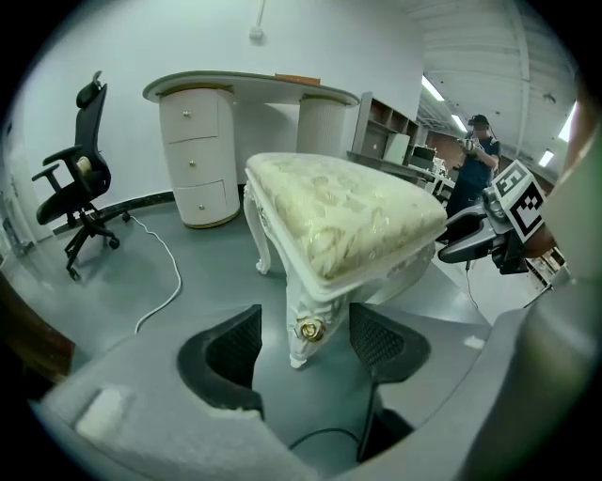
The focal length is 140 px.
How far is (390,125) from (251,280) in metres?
1.902

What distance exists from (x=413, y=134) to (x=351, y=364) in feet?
7.371

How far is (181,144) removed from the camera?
0.459 m

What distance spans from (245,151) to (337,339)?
1.321m

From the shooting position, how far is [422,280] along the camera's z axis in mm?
595

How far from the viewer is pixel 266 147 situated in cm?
105.1

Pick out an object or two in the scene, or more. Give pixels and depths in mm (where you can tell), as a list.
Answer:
- open floor (188,263): 544 mm
- bench (343,207)
- carved corner leg (308,329)

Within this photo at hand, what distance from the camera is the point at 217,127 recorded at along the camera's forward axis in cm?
52.0

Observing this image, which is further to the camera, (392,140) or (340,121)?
(392,140)

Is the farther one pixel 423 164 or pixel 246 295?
pixel 423 164

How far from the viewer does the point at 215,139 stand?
0.546m

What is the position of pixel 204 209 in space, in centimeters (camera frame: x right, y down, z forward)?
(-52.2, -15.0, 69.1)

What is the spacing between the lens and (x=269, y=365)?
312 millimetres

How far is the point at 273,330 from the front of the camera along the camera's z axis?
1.298 feet

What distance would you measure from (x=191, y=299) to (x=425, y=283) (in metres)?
1.058

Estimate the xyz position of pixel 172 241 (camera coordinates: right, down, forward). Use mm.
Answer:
(-703, 26, 634)

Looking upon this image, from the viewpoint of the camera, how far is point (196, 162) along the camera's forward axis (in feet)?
1.765

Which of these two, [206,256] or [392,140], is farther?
[392,140]
